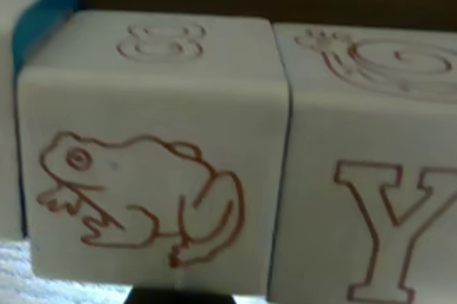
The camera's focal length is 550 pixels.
Query: To grasp the white-faced block at (153, 103), what opening width is needed?
Result: 2.9 centimeters or so.
Query: How far is the white-faced block at (153, 103) from me, looking through this camera?
Result: Somewhere near 6.0 centimeters.
Query: What's the depth of the pale block at (430, 140) in this frame?
Result: Estimated at 5.8 centimeters.
